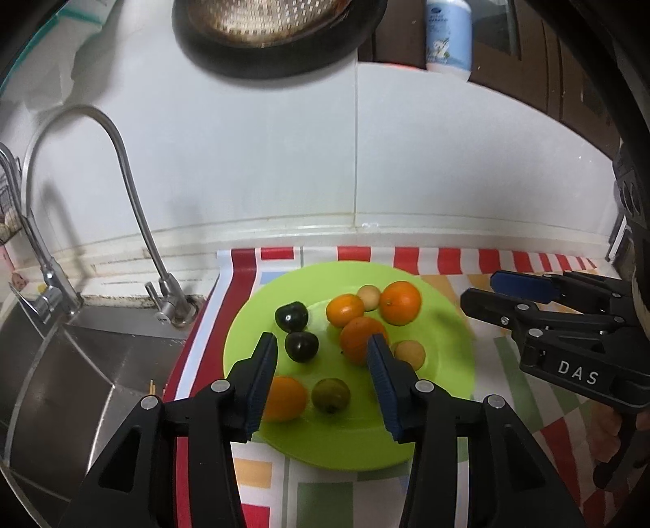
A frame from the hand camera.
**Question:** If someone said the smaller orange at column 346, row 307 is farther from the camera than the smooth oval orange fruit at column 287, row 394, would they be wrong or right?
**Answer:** Right.

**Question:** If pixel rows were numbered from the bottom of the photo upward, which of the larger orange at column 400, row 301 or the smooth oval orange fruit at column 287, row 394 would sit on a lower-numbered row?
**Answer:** The smooth oval orange fruit.

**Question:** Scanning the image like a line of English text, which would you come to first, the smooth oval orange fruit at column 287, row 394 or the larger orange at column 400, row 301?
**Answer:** The smooth oval orange fruit.

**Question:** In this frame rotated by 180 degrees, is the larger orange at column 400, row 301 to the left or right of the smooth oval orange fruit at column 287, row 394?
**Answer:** Left.

